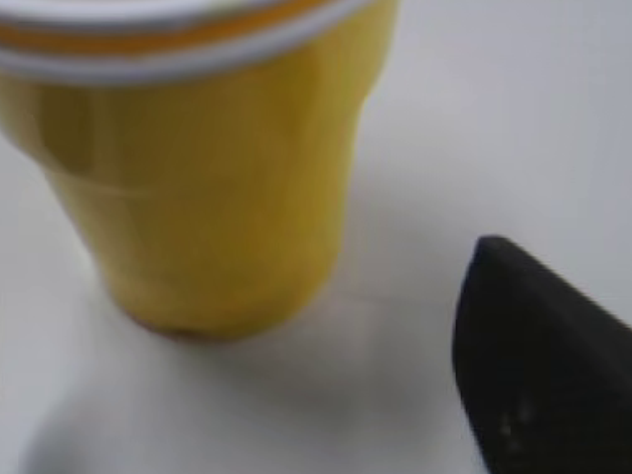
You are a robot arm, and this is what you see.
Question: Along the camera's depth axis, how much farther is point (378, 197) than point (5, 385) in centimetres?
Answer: 2.2cm

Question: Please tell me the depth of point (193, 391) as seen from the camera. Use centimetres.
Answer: 13.9cm

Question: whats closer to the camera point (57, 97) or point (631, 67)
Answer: Point (57, 97)

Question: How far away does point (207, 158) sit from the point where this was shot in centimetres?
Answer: 9.3cm

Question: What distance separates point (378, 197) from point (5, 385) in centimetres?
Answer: 7.6cm

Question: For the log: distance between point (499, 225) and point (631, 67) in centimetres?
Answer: 5.2cm

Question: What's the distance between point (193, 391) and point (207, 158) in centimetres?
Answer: 5.8cm

